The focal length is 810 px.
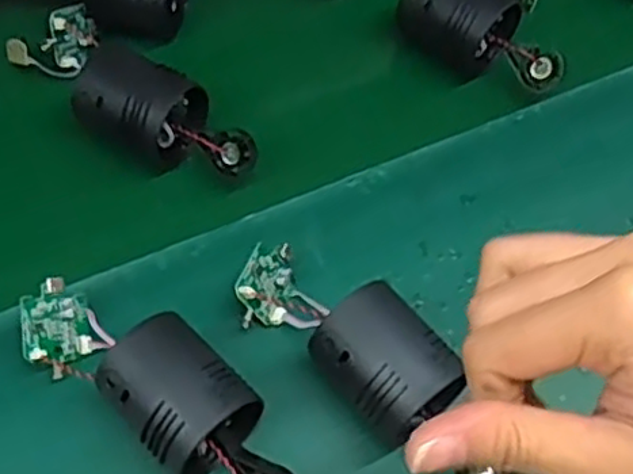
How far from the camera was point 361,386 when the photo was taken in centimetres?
39.6

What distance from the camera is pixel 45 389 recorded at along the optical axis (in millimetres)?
428

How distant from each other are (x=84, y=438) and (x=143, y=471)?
0.117 feet

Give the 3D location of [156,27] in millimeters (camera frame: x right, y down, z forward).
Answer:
(-111, -145, 569)

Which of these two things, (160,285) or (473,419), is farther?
(160,285)

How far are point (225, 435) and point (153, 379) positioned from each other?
4.4 cm

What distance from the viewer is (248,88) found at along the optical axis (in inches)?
42.56

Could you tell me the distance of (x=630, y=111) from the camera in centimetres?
54.3

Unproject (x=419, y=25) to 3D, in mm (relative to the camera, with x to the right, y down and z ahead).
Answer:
(71, -146, 567)

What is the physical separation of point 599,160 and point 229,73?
644 mm

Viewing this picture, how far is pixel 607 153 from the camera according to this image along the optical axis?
53.4cm

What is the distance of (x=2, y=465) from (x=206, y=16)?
2.537 feet

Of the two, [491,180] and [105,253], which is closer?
[491,180]

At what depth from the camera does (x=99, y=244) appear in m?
0.765

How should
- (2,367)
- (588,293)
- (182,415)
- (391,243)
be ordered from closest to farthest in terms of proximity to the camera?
(588,293), (182,415), (2,367), (391,243)

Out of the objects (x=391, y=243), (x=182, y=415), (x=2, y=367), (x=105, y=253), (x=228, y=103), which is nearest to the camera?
(x=182, y=415)

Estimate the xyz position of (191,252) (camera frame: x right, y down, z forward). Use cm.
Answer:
(-7.4, 0.9, 48.2)

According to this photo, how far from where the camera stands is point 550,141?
0.532 meters

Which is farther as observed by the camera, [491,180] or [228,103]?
[228,103]

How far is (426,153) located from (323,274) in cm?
10.6

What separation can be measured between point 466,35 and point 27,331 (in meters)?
0.337

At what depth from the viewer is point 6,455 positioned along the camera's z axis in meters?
0.408

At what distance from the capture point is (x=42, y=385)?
1.410 ft
